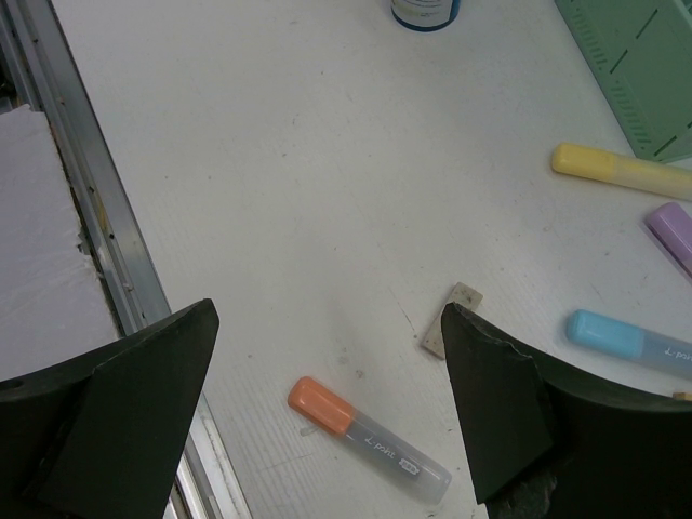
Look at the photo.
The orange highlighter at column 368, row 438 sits 28 centimeters from the camera.
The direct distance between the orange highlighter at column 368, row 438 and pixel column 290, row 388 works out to 6 centimeters.
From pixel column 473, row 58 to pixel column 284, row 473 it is 37 centimeters.
